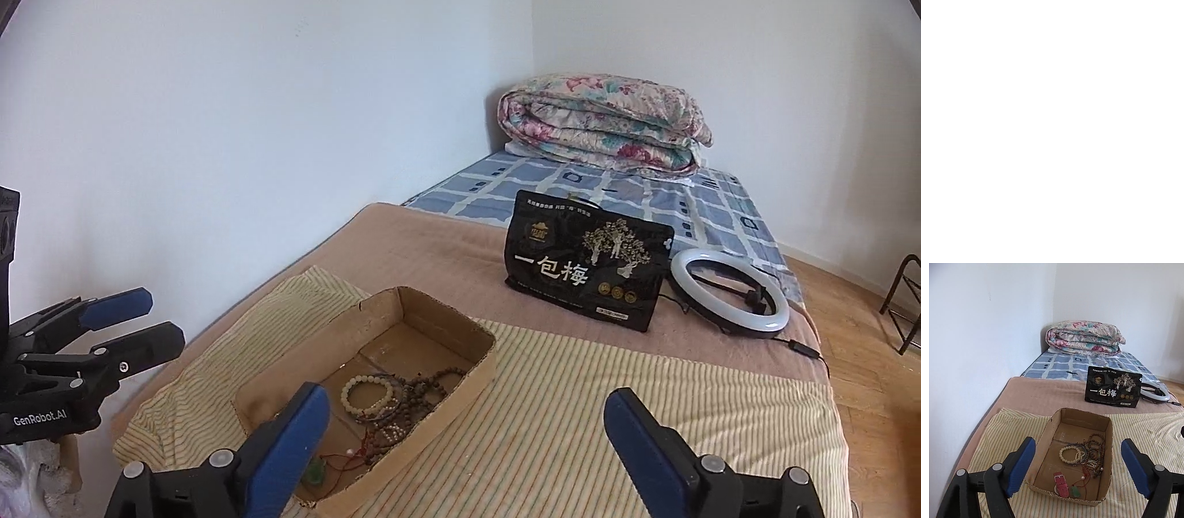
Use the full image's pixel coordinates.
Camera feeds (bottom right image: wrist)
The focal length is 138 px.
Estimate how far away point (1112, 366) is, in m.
1.05
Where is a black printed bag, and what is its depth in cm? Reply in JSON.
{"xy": [1113, 390], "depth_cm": 55.3}
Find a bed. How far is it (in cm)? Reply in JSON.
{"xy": [1036, 394], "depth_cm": 59.0}
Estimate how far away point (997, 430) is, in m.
0.39
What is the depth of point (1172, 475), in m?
0.07
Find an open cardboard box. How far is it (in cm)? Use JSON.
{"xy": [1107, 423], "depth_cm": 41.2}
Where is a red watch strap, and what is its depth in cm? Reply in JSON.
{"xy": [1061, 483], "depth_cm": 23.4}
